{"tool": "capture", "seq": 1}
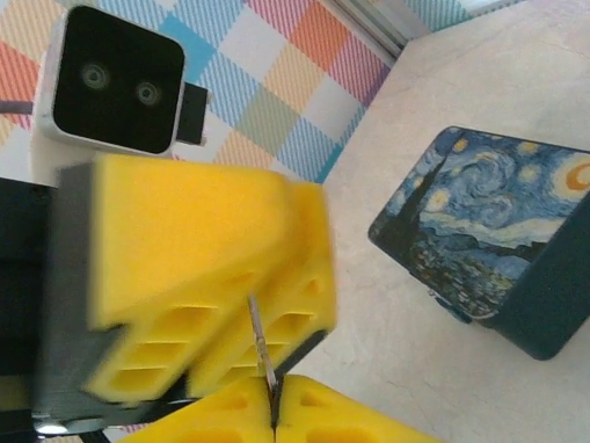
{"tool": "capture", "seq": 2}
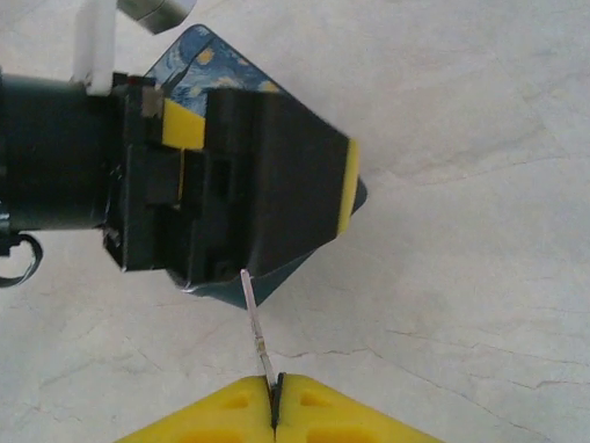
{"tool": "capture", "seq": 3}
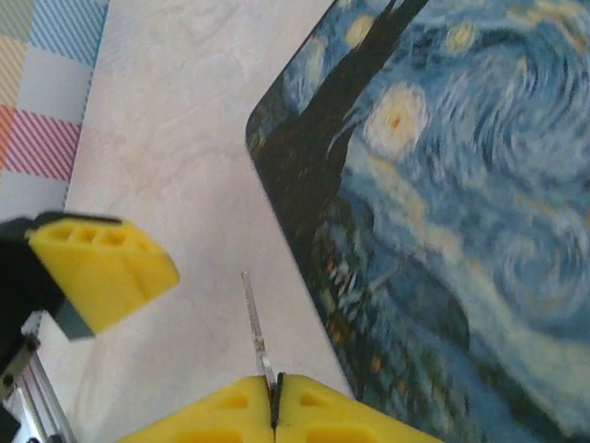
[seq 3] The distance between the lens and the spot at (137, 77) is 49.1 centimetres.
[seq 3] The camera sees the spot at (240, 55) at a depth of 35.0 centimetres.
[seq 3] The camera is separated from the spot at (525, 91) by 12.1 centimetres.
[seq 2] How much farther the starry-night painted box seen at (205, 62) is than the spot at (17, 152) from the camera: 18.3 centimetres.
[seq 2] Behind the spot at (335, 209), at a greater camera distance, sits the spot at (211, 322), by 17.0 centimetres.
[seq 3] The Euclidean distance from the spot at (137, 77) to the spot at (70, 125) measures 23.3 centimetres.
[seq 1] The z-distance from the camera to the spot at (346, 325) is 51.6 centimetres.
